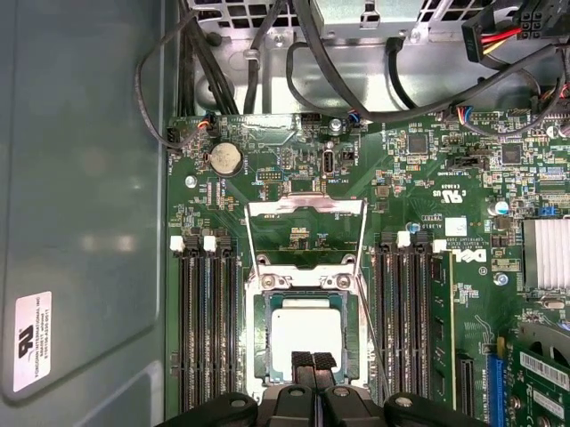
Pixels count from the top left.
the depth at point (482, 45)? -> 19.0 cm
Distance, the point at (305, 200) to the coin battery at (224, 159)? -> 5.7 cm
Is it the case that point (283, 407) is closer to the camera than the point at (305, 200)? -> Yes
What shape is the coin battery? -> The coin battery is round.
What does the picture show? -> A robot gripper reaches toward the processor socket on a green Dell motherboard inside a metal computer case.
How far back from the lens is point (371, 113)? -> 21.3 cm
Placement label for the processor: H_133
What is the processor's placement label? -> The processor's placement label is H_133.
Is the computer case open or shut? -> Open
